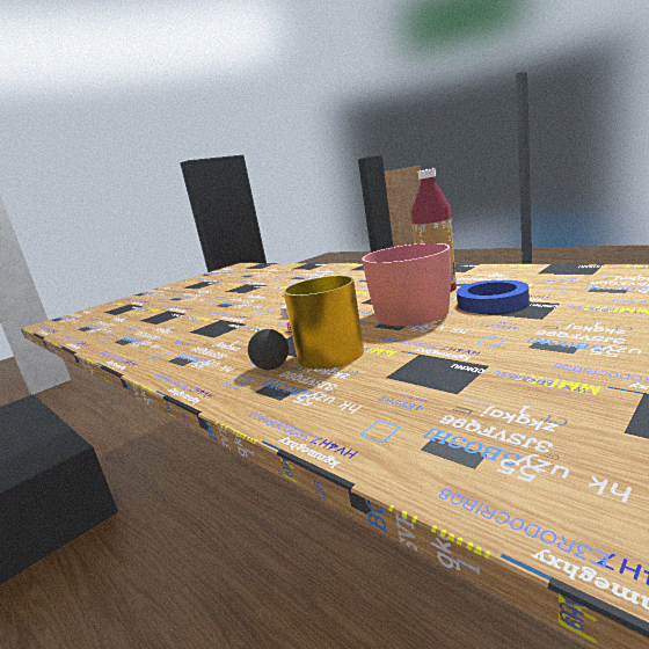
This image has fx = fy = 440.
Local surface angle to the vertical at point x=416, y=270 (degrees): 2 degrees
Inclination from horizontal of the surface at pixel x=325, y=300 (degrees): 90 degrees
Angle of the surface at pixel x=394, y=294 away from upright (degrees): 5 degrees
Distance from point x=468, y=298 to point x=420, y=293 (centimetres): 9 centimeters
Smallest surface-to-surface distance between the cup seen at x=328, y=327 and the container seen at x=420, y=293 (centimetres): 7 centimeters
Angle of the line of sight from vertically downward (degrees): 72 degrees
